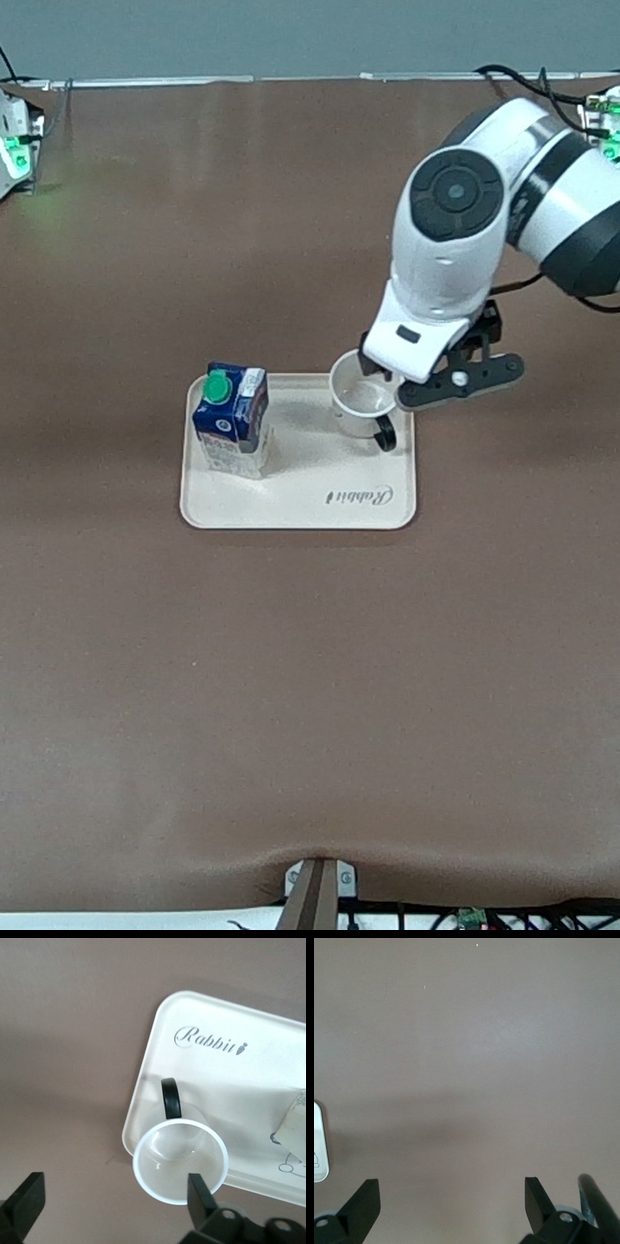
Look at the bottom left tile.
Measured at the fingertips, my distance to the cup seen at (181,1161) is 18.6 cm.
